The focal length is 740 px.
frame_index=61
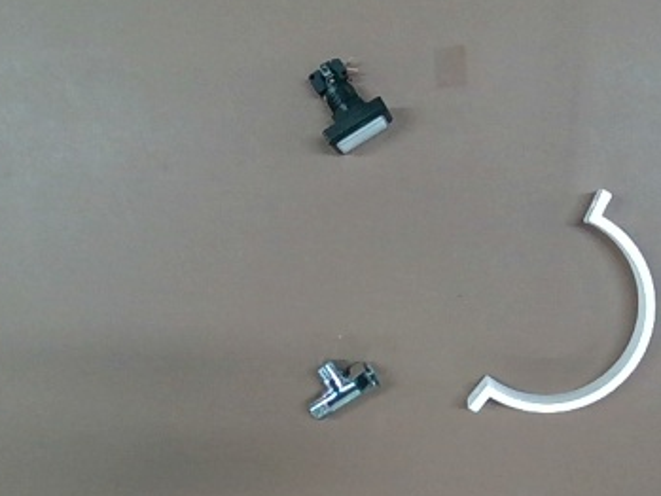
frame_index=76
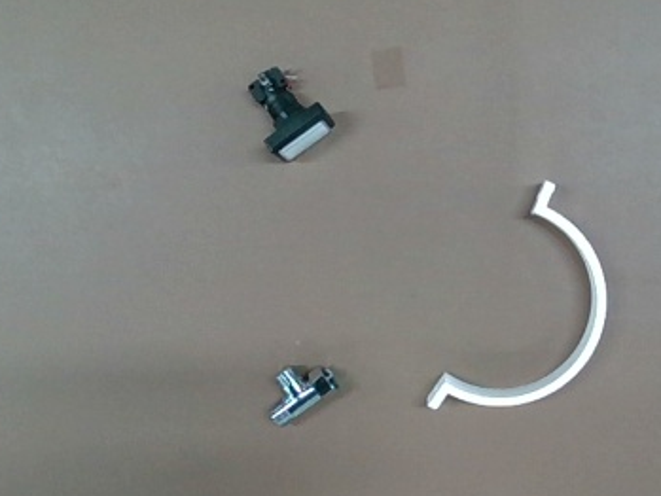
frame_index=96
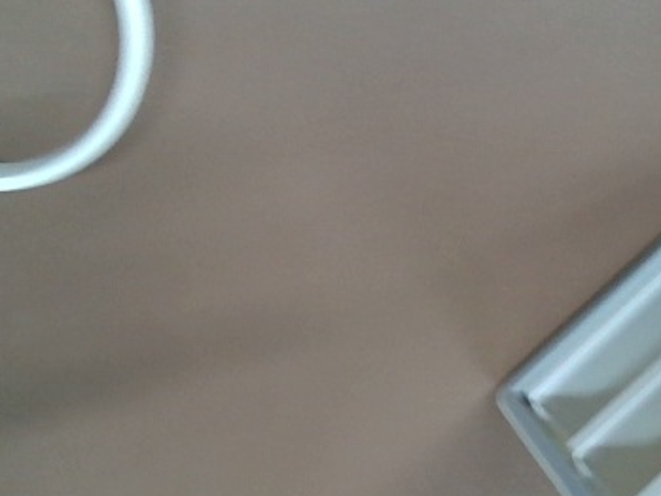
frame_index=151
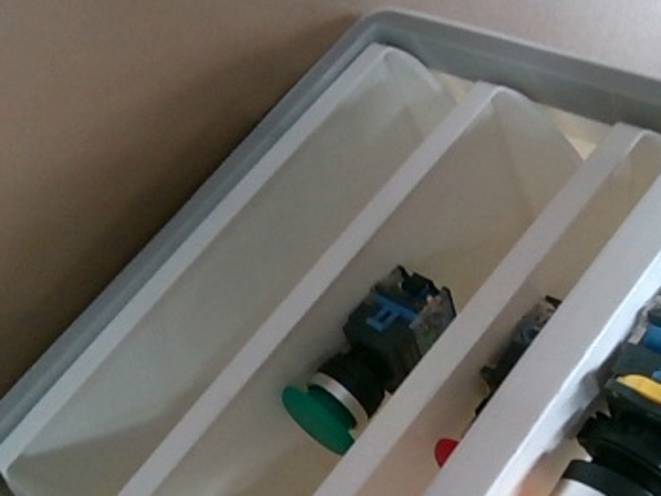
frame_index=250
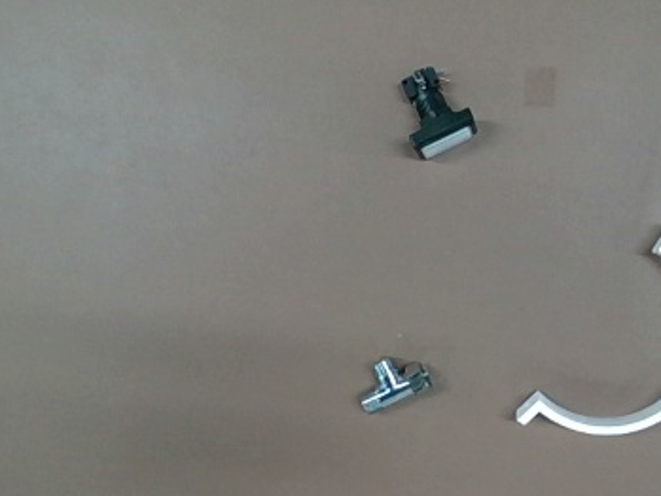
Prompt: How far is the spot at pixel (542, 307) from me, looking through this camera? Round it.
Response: The distance from the camera to the spot at pixel (542, 307) comes out to 57 cm.

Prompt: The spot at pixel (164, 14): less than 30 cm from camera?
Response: No.

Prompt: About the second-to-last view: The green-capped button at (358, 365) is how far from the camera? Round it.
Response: The distance from the camera to the green-capped button at (358, 365) comes out to 29 cm.

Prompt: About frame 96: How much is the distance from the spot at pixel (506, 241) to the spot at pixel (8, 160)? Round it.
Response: The spot at pixel (506, 241) and the spot at pixel (8, 160) are 29 cm apart.

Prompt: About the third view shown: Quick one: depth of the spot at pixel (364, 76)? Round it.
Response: The spot at pixel (364, 76) has a depth from the camera of 42 cm.

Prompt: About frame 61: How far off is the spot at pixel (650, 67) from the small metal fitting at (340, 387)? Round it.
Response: The small metal fitting at (340, 387) and the spot at pixel (650, 67) are 34 cm apart.

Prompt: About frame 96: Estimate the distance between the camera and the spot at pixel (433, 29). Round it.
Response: The range from the camera to the spot at pixel (433, 29) is 42 cm.

